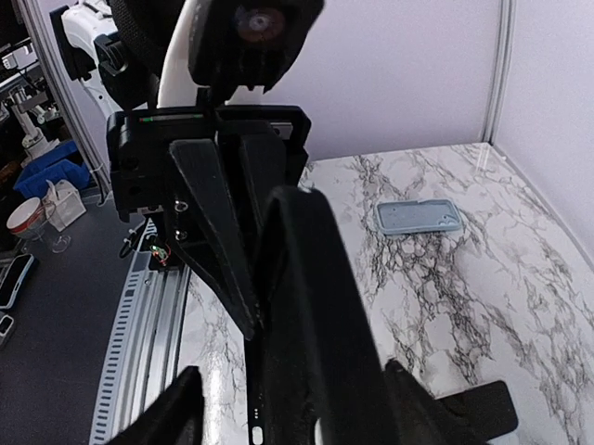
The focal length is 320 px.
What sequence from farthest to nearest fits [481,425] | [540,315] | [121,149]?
[540,315] → [481,425] → [121,149]

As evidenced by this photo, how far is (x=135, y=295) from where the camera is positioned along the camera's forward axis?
0.500 m

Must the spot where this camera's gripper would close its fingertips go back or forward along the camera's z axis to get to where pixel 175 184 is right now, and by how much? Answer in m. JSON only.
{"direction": "forward", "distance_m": 0.027}

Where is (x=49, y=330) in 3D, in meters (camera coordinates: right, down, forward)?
(-0.445, 0.205, 0.454)

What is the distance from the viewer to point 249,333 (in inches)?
4.33

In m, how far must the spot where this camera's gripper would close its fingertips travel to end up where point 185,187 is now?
0.079

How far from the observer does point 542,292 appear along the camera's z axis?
38.6 cm

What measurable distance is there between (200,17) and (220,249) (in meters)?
0.078

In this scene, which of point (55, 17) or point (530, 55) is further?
point (530, 55)

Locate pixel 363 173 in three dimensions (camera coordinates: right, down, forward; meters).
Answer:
(0.156, -0.098, 0.658)

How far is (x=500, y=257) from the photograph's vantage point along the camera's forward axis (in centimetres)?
45.0

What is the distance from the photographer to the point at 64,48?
320 millimetres

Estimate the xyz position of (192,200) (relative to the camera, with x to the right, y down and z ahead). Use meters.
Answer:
(-0.036, -0.007, 0.115)

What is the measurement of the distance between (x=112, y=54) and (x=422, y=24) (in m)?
0.626

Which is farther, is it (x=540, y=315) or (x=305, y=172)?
(x=305, y=172)

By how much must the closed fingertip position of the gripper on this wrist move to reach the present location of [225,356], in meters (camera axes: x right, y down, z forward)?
(-0.087, 0.134, 0.310)

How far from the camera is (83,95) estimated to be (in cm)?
59.5

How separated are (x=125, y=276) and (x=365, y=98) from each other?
2.041 ft

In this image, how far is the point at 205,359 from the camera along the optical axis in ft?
1.320

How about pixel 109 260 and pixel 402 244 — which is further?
pixel 109 260

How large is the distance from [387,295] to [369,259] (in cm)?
7.2

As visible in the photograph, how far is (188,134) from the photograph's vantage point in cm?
12.5

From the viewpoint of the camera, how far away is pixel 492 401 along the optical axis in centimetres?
28.6

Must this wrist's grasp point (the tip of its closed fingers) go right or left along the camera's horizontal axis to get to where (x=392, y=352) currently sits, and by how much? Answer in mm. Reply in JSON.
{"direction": "right", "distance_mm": 132}

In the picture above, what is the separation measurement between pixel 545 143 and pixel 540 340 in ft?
1.411

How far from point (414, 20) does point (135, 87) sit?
1.994 ft

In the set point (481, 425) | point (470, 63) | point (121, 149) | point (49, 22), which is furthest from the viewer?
point (470, 63)
